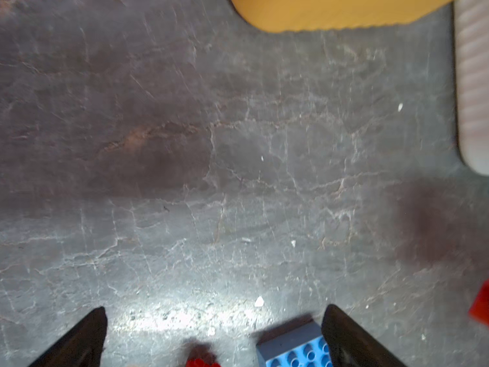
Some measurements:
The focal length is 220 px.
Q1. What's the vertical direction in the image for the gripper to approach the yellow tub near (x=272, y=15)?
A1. up

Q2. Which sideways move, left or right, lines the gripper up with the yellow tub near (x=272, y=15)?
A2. right

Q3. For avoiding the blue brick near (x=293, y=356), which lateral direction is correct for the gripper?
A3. left

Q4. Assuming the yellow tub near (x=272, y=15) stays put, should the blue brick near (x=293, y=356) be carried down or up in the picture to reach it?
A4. up

